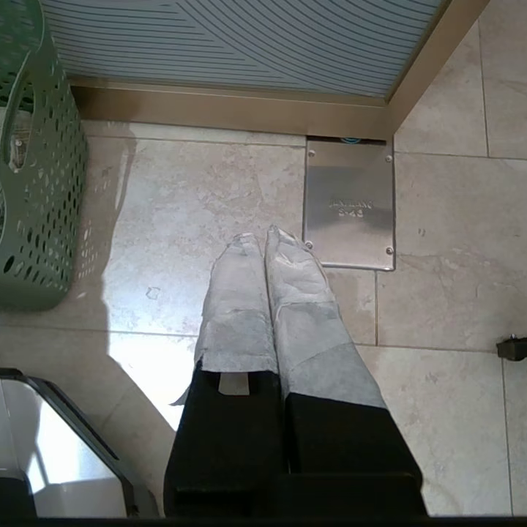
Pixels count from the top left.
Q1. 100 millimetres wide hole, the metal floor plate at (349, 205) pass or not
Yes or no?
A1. No

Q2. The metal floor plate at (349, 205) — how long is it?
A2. 22.4 centimetres

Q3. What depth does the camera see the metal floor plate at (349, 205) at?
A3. 80.1 centimetres

